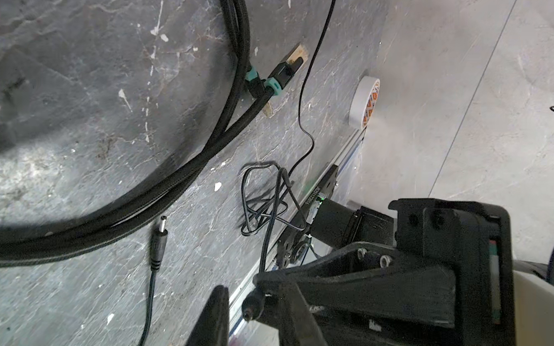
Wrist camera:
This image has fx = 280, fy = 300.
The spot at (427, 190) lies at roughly 0.692 metres from the camera.
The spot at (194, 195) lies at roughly 0.189 metres from the camera.
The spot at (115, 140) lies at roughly 0.121 metres from the camera.
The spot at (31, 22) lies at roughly 0.079 metres from the camera.
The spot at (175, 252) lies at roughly 0.194 metres from the camera.
